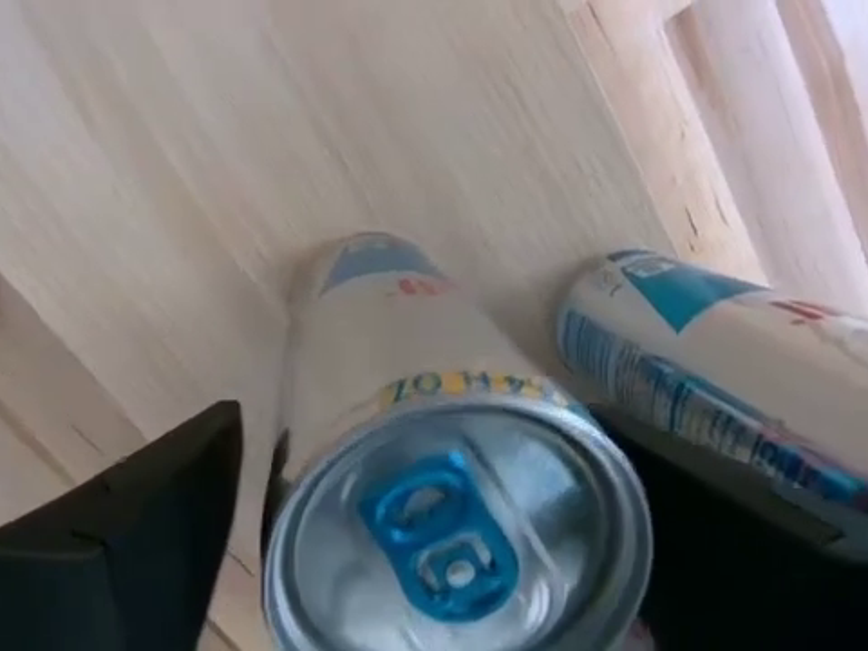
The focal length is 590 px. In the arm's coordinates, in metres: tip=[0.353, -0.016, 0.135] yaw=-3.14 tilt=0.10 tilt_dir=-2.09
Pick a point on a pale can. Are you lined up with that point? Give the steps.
Pale can: pixel (458, 527)
Spot straight below the gripper: (426, 424)
Gap right in the image ≈ -0.001 m
Gap up in the image ≈ 0.002 m
Image right, in the arm's axes = (cos(yaw), sin(yaw)) = (cos(-3.14), sin(-3.14)) = (-1.000, -0.002)
Image up, in the arm's axes = (-sin(yaw), cos(yaw)) = (0.002, -1.000)
Move = gap right × image right + gap up × image up = -0.001 × (-1.000, -0.002) + 0.002 × (0.002, -1.000) = (0.001, -0.002) m
Goal = tip + move = (0.353, -0.016) + (0.001, -0.002) = (0.354, -0.018) m
Distance to move = √(0.001² + (-0.002)²) = 0.002 m
Lined up (within 0.02 m)? 0.002 < 0.02, so yes
